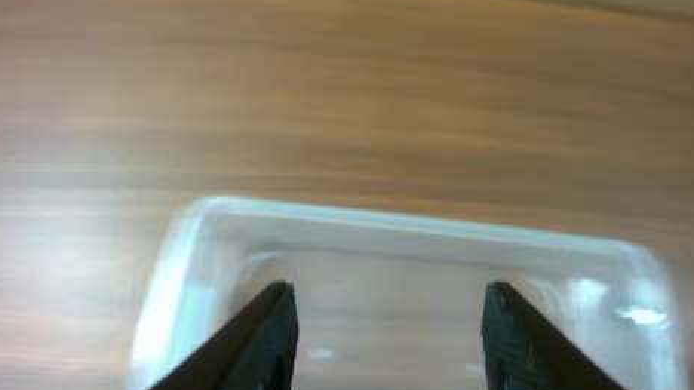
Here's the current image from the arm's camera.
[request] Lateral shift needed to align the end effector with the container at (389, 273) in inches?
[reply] For the container: 0.2 inches left.
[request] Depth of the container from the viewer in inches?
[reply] The container sits about 15.9 inches away.
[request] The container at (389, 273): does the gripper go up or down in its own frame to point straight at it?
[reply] It's down.
